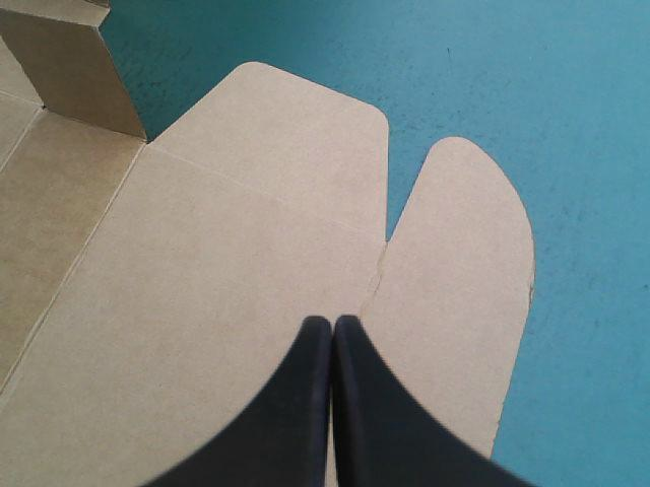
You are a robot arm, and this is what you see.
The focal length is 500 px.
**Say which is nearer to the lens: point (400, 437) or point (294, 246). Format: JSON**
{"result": "point (400, 437)"}

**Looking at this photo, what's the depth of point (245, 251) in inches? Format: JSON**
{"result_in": 13.5}

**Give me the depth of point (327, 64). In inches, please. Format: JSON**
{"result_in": 15.6}

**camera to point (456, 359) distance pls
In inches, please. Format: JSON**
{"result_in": 12.5}

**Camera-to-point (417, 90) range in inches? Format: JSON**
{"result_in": 15.2}

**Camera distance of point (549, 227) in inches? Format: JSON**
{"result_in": 13.7}

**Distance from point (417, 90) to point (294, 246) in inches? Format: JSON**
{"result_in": 6.1}

